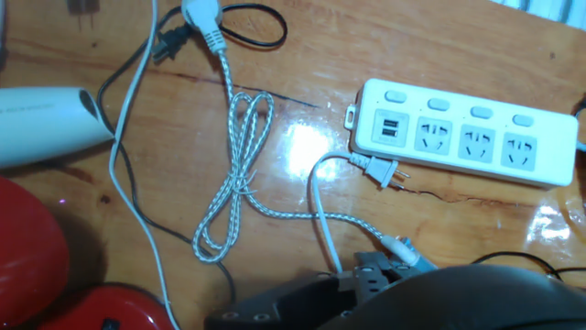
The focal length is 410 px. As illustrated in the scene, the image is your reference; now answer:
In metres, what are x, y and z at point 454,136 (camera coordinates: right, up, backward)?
(0.150, 0.030, -0.399)

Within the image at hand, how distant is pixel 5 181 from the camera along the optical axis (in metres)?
0.26

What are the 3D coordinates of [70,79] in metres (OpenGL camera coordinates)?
(-0.229, 0.088, -0.416)

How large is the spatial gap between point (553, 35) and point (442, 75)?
0.13 metres

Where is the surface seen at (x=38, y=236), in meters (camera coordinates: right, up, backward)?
(-0.162, -0.043, -0.259)

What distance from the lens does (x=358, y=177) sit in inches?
16.61

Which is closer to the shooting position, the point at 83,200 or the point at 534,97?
the point at 83,200

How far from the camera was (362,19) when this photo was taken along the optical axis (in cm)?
43.8

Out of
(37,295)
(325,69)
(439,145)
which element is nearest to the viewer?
(37,295)

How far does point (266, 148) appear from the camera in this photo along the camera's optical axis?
1.379ft

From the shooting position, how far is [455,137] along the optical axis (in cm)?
39.9

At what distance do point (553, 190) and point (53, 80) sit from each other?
0.52 m

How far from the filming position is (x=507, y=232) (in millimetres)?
425

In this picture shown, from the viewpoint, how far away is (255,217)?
0.41 metres

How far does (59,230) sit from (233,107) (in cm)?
16.4

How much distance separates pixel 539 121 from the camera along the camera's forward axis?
0.41 metres

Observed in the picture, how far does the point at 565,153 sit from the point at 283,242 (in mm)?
288

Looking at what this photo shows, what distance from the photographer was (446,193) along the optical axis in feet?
1.39

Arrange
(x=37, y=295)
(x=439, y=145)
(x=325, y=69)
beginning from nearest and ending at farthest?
(x=37, y=295) → (x=439, y=145) → (x=325, y=69)

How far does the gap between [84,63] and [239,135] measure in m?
0.18

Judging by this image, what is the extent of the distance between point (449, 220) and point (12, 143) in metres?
0.41

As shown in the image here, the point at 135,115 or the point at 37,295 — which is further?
the point at 135,115

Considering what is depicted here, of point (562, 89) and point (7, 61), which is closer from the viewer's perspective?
point (7, 61)
